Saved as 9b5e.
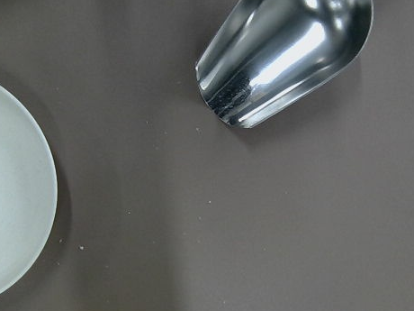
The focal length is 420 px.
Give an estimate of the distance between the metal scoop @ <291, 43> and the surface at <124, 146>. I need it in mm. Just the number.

163

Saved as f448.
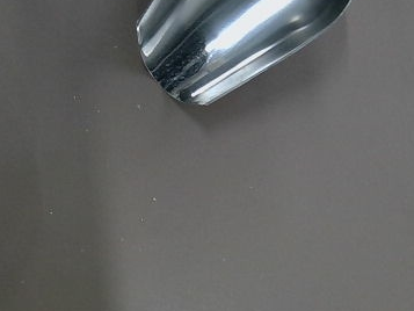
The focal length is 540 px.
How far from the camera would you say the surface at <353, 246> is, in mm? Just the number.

365

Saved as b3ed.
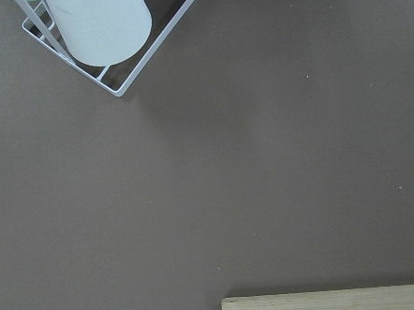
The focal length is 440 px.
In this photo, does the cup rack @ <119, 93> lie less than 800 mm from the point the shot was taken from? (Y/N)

Y

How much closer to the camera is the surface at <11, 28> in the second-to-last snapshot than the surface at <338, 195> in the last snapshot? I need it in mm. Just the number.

57

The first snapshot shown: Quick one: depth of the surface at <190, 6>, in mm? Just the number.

364

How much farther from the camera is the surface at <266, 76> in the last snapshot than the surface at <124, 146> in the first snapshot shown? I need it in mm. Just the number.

75

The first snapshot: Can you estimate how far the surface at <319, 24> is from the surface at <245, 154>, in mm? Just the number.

119

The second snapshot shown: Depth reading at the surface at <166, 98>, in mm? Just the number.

360

